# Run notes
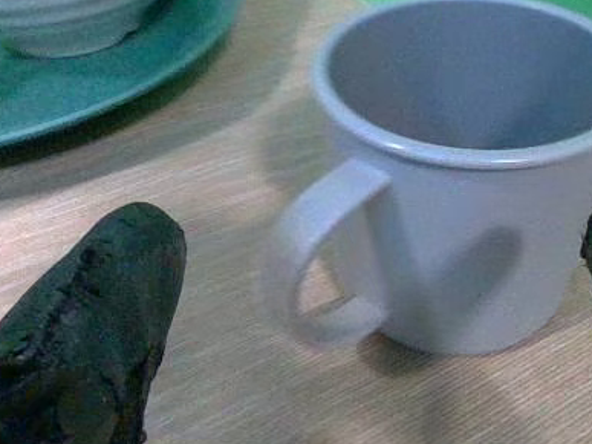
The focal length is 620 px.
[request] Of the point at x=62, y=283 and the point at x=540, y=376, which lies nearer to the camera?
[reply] The point at x=62, y=283
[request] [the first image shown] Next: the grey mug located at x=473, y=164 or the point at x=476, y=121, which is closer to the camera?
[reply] The grey mug located at x=473, y=164
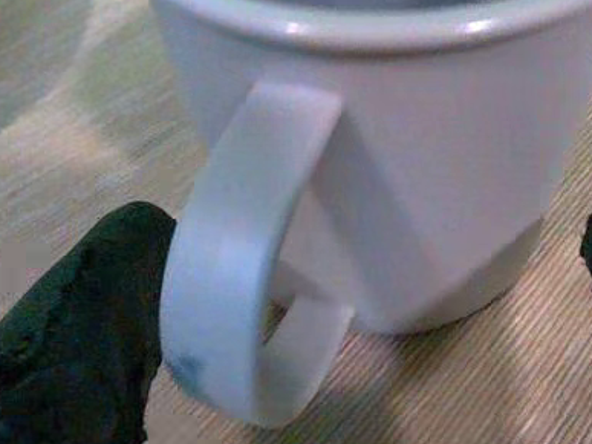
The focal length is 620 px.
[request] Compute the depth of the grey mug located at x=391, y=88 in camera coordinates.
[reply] 7.2 cm
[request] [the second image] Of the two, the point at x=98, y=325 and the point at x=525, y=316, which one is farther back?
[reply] The point at x=525, y=316
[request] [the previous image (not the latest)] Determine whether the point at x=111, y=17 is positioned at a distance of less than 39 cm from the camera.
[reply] Yes
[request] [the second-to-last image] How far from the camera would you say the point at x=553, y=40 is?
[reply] 16.6 cm
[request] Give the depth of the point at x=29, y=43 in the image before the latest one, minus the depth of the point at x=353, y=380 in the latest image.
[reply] 16.0 cm
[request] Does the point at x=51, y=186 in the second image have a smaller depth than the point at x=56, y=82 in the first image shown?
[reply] Yes
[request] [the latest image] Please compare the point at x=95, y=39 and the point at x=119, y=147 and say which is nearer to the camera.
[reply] The point at x=119, y=147
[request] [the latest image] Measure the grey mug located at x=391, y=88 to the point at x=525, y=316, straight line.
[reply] 7.3 cm
